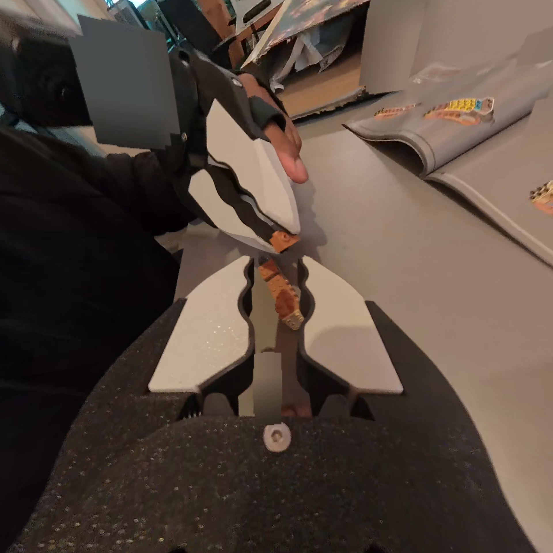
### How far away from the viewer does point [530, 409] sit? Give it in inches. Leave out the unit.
5.0

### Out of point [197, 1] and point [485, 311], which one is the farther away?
point [197, 1]

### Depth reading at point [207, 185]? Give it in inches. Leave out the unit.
6.5

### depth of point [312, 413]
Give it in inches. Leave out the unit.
6.8

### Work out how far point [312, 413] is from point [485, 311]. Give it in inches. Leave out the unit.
5.5

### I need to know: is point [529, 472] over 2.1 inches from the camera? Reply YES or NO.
YES.

